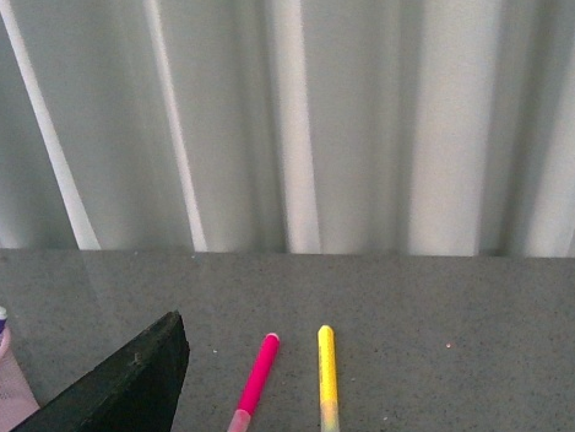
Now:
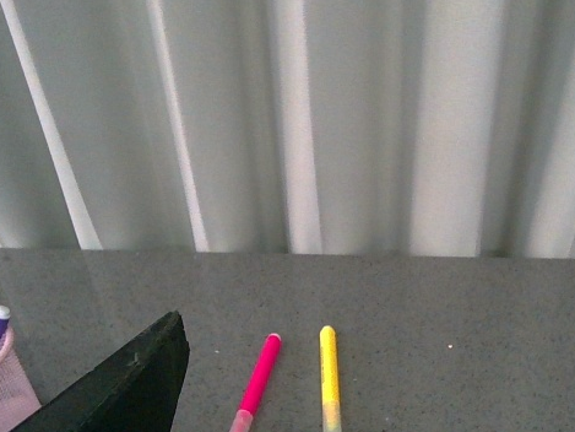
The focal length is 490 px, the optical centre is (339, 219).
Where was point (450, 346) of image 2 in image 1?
[448, 346]
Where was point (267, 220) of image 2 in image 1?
[266, 220]
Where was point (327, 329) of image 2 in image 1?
[326, 328]
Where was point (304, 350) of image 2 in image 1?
[302, 350]
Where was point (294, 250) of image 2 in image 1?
[293, 250]
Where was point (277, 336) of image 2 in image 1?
[275, 336]
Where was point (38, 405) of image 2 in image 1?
[36, 406]
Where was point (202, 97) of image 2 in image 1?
[200, 97]
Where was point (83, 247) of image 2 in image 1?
[82, 247]
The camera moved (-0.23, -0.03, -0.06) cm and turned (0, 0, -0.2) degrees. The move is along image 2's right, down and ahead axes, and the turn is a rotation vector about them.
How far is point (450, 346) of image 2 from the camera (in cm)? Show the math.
Match in image 1: (448, 346)
Lens distortion: small
With the camera's turn undone = (448, 346) rotated by (0, 0, 0.2) degrees = (448, 346)
Shift in x = 448 - 450 = -2 px, too small to triangulate
Depth ≈ 49.9 cm
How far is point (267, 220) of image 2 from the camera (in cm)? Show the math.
Match in image 1: (266, 220)
Lens distortion: small
With the camera's turn undone = (266, 220) rotated by (0, 0, 0.2) degrees = (266, 220)
Shift in x = 266 - 267 = -1 px, too small to triangulate
Depth ≈ 69.8 cm
